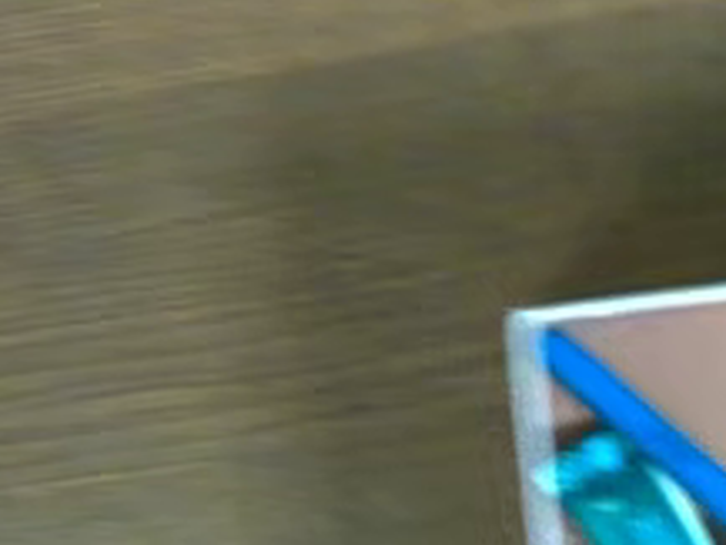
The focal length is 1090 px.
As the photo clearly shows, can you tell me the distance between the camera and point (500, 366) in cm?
30.2

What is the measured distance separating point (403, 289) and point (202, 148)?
0.225ft

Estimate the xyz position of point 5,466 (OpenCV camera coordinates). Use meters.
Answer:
(-0.100, 0.056, 0.321)

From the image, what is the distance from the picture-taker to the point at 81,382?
320 millimetres

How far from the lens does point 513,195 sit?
12.03 inches

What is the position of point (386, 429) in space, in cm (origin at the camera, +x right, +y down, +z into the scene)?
(0.7, 4.4, 30.6)

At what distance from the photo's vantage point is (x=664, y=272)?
29.7cm

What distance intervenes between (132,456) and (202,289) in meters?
0.051

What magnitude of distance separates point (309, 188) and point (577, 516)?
0.118 metres

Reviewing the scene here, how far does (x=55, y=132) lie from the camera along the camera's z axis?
327 mm

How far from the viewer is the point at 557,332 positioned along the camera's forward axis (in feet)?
0.957

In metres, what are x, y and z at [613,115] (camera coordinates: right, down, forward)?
(0.071, -0.044, 0.303)

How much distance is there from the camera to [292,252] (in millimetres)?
314

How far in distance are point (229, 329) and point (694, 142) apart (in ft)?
0.461

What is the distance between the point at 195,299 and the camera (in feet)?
1.040

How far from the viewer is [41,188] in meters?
0.326

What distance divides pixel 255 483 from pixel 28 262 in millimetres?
89

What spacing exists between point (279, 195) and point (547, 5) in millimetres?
92
